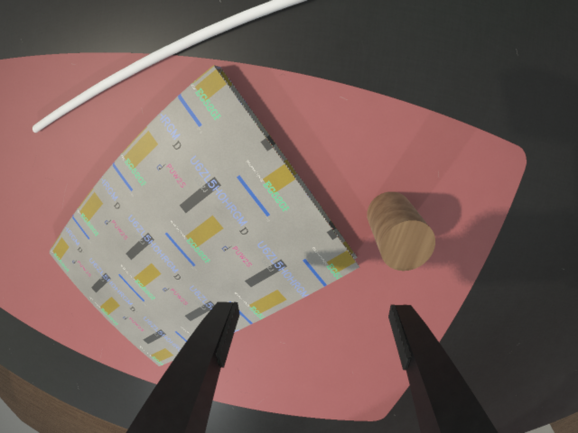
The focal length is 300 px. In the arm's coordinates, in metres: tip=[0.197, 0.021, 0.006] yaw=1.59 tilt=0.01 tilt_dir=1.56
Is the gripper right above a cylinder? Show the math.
Cylinder: at (400, 232)
Spot straight below the gripper: (314, 256)
Gap right in the picture ≈ 0.040 m
Gap up in the picture ≈ 0.030 m
Picture right, in the arm's axes = (cos(yaw), sin(yaw)) = (cos(1.59), sin(1.59)) = (-0.019, 1.000)
Picture up, in the arm's axes = (-sin(yaw), cos(yaw)) = (-1.000, -0.019)
Move = gap right * picture right + gap up * picture up = 0.040 * (-0.019, 1.000) + 0.030 * (-1.000, -0.019) = (-0.031, 0.039) m
New position = tip + move = (0.197, 0.021) + (-0.031, 0.039) = (0.166, 0.060) m
Length of the move = sqrt((-0.031)^2 + 0.039^2) = 0.050 m
Lined up (within 0.02 m)? 0.050 >= 0.02, so no
